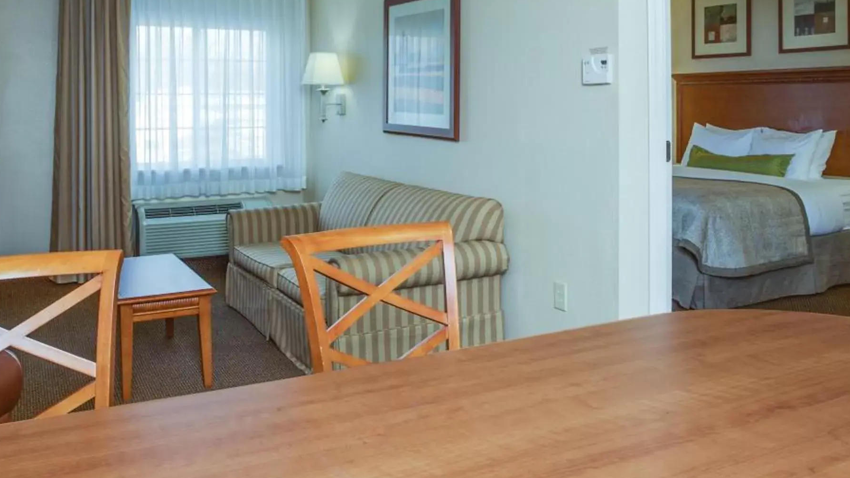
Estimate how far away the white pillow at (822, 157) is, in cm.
571.1
